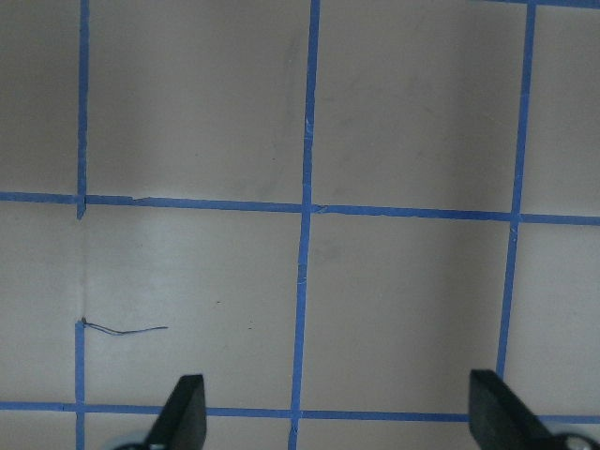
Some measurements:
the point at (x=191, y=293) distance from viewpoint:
488mm
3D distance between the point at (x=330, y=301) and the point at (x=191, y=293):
157mm
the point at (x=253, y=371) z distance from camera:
499mm
